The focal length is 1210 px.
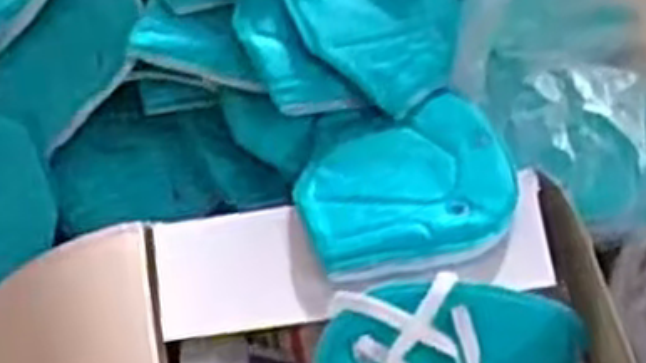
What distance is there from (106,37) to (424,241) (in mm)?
221

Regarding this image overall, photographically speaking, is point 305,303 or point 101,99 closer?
point 305,303

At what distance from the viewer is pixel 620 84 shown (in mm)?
641

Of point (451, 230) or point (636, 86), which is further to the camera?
point (636, 86)

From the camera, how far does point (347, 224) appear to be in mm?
553

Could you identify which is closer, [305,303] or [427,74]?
[305,303]

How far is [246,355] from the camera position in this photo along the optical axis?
22.12 inches

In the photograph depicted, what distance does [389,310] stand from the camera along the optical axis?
1.693 feet

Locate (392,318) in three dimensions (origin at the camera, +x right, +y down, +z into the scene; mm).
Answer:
(30, 59, 515)

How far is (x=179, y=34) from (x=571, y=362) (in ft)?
0.850

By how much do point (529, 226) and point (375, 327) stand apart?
98mm

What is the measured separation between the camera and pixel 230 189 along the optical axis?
61.6 centimetres

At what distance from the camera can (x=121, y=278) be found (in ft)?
1.752

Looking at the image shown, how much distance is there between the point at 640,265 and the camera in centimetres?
61.5

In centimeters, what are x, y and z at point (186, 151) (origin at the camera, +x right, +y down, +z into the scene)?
(-7.2, -1.6, 64.4)

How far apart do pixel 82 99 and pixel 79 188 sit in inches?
1.86

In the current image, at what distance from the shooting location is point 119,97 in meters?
0.639

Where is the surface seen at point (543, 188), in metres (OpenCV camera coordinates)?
(0.106, 0.003, 0.577)

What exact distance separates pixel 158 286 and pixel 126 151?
126mm

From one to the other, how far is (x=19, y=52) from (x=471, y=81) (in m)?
0.255

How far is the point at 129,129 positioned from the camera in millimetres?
649
